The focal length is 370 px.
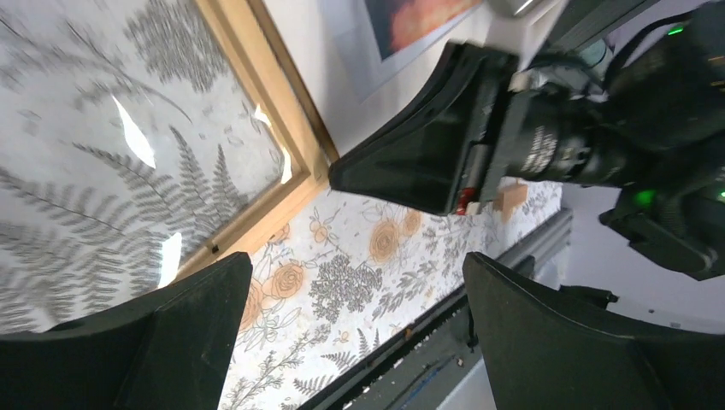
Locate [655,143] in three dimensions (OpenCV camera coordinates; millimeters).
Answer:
(163, -36, 204)

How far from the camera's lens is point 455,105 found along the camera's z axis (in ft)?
0.684

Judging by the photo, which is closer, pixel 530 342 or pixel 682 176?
pixel 530 342

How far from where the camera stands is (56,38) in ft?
0.515

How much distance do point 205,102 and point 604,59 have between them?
54.8cm

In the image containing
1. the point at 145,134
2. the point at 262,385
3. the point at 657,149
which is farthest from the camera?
the point at 262,385

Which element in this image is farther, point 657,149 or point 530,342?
point 657,149

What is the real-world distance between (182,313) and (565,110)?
0.735ft

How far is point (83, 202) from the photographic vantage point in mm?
174

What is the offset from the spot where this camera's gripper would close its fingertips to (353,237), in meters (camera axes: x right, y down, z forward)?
(-0.007, 0.006, 0.161)

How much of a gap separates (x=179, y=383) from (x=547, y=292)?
96 millimetres

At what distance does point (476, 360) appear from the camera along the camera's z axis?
20.95 inches

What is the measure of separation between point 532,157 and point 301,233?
16.3 centimetres

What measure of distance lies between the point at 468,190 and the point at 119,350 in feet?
0.656

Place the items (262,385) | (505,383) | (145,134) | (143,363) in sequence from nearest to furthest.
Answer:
(143,363) < (505,383) < (145,134) < (262,385)

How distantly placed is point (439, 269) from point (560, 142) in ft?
0.761

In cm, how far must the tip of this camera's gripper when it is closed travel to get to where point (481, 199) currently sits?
10.9

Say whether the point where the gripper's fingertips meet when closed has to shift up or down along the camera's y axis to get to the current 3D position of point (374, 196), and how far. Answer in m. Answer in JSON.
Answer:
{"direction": "up", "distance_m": 0.027}

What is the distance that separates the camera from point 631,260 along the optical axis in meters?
0.713

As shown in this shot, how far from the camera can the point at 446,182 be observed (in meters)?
0.229

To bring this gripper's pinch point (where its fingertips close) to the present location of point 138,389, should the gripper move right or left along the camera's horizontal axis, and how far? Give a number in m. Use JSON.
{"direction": "left", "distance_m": 0.043}

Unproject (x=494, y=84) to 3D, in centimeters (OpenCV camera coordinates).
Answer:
(7.0, -6.7, 19.8)

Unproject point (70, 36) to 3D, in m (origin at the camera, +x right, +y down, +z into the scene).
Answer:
(-0.129, -0.076, 0.160)

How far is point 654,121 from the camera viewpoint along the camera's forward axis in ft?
0.635

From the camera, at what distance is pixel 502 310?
0.357 ft

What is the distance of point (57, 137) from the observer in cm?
16.3

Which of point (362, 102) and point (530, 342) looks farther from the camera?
point (362, 102)
